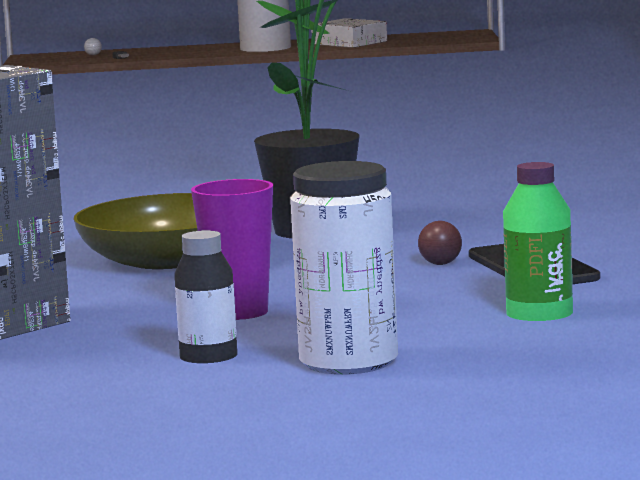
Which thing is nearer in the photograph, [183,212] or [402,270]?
[402,270]

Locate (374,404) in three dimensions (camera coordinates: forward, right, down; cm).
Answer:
(161.3, 3.9, 11.8)

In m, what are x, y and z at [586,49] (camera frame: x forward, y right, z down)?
(3.323, 0.394, -0.282)

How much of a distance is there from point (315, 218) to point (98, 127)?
1.23 meters

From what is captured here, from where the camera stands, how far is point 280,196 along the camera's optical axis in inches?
84.73

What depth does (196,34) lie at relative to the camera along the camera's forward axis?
3725 mm

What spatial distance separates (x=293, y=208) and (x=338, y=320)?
0.09m

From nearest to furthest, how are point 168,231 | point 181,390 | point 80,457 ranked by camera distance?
point 80,457 < point 181,390 < point 168,231

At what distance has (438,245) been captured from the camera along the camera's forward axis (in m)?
2.00

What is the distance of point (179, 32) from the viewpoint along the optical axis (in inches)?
148.11

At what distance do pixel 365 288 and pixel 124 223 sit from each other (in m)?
0.53

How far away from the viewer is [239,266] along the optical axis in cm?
185.4

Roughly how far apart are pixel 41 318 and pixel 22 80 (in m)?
0.20

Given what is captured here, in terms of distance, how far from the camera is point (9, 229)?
183.5cm

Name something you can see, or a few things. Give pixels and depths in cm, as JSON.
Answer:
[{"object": "bottle", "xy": [537, 247], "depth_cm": 180.3}, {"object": "cup", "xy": [240, 235], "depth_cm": 184.7}]

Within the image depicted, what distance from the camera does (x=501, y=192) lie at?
2328 mm

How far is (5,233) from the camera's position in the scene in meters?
1.83
